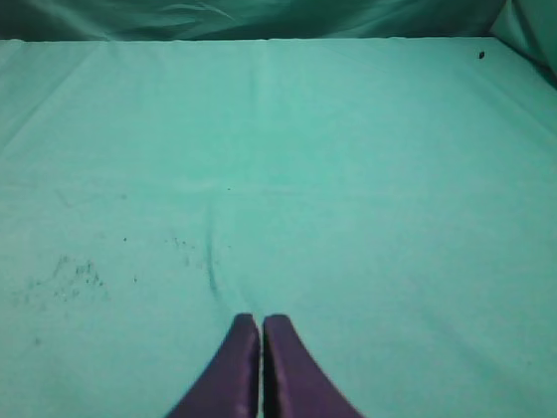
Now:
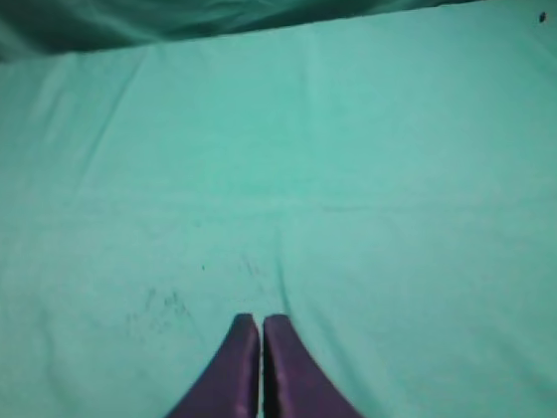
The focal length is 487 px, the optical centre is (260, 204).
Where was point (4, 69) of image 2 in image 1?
out of view
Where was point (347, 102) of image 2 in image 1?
[296, 105]
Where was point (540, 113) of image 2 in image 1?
[479, 130]
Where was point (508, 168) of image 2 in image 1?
[448, 172]
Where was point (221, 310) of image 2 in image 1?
[139, 281]
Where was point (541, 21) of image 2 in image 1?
[480, 58]
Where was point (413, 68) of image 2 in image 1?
[362, 83]
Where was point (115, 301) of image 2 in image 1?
[19, 266]
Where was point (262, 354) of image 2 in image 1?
on the gripper
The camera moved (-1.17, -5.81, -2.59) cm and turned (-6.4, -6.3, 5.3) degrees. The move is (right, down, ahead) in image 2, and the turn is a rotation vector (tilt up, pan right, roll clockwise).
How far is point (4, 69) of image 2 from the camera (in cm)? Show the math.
In image 1: out of view, so can't triangulate
Estimated depth ≈ 75.2 cm
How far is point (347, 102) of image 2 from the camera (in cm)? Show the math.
In image 1: (296, 105)
Lens distortion: small
With the camera's turn undone = (296, 105) rotated by (6.4, 6.3, -5.3) degrees = (340, 39)
Disparity in y = 39 − 102 = -63 px
Pixels from centre = 39 − 204 = -165 px
Depth = (focal length × move down − pixels from centre × move ahead) ÷ disparity = (487 × (-5.81) − (-165) × (-2.59)) ÷ (-63) = (-2829.47 − 427.35) ÷ (-63) = -3256.82 ÷ (-63) = 51.7 cm
